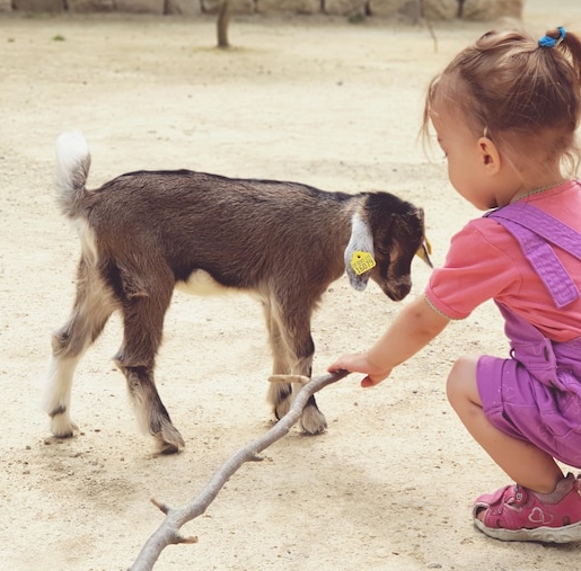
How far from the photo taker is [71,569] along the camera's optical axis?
2.59 m

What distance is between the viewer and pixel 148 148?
6.75m

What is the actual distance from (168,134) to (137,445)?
162 inches

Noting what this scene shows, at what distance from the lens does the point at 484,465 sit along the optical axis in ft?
10.3

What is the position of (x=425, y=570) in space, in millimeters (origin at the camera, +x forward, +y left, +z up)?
(2564, -327, -689)

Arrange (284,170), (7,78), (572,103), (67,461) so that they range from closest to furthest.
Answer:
1. (572,103)
2. (67,461)
3. (284,170)
4. (7,78)

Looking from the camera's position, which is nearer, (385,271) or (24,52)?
(385,271)

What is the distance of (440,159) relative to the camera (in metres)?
6.91

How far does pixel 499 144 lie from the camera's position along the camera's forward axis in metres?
2.51

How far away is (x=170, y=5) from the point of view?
13.6 m

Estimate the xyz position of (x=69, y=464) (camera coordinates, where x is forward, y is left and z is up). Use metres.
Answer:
(3.18, 0.66, -0.53)

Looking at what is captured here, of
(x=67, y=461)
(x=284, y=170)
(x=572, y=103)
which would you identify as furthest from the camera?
(x=284, y=170)

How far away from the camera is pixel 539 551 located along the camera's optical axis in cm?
265

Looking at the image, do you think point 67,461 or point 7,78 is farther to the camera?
point 7,78

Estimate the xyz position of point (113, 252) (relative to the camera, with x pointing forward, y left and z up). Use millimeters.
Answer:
(3156, 522, 96)

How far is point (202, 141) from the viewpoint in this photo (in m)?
6.97

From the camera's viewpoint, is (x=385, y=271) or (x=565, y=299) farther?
(x=385, y=271)

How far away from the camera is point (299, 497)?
296 cm

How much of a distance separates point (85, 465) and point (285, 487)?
62 cm

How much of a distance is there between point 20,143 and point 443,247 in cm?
309

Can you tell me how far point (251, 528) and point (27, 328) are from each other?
1.69m

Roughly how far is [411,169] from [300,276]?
3.35m

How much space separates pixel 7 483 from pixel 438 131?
5.12 feet
